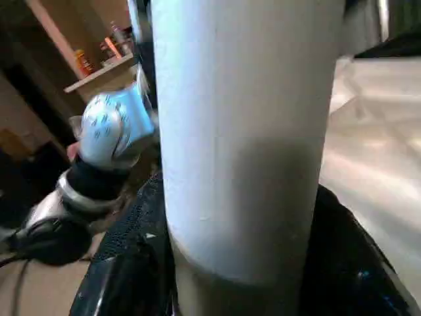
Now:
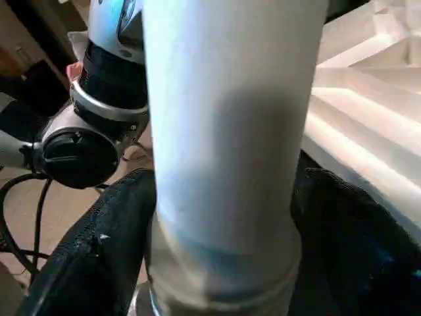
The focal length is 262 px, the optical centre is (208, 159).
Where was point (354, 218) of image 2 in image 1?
on the gripper
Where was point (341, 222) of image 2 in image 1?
on the gripper
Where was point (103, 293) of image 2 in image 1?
on the gripper
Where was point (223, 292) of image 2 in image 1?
out of view
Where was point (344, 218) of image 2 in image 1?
on the gripper
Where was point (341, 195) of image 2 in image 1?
on the gripper
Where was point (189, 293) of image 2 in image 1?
out of view
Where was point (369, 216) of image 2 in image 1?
on the gripper
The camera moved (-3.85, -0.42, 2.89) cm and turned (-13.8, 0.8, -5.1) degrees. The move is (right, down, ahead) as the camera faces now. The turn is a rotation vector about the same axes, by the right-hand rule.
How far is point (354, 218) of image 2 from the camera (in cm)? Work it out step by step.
Match in image 1: it moves with the camera, so can't triangulate
Estimated depth ≈ 6.9 cm
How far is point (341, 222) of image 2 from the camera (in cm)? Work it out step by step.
Match in image 1: it moves with the camera, so can't triangulate
Estimated depth ≈ 7.1 cm
